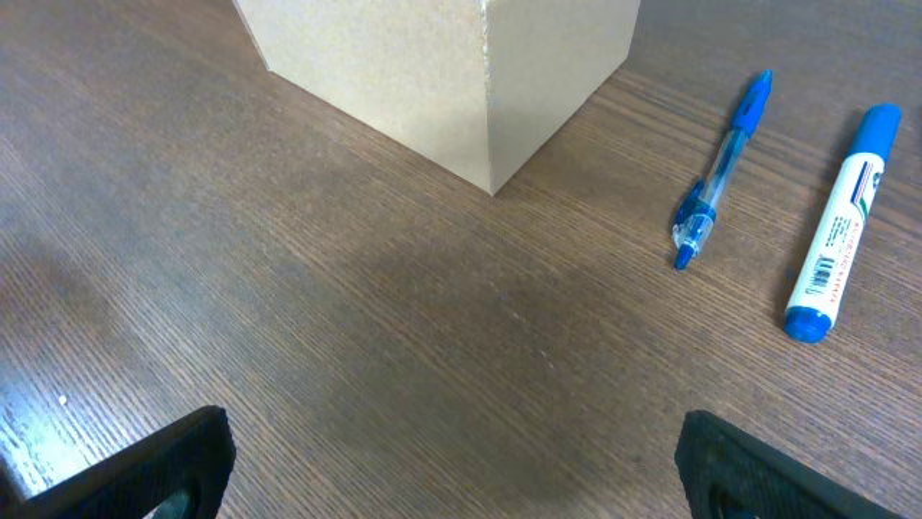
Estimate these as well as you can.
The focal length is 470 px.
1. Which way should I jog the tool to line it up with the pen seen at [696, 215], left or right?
It's right for the pen seen at [696, 215].
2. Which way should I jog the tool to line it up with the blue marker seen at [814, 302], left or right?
It's right for the blue marker seen at [814, 302].
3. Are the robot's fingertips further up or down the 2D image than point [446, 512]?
In the 2D image, the robot's fingertips appear further up.
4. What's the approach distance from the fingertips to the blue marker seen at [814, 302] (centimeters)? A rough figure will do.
8 centimeters forward.
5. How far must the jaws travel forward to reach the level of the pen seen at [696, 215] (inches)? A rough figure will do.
5 inches ahead.
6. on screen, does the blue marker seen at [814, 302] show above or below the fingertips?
The blue marker seen at [814, 302] appears above the fingertips in the frame.
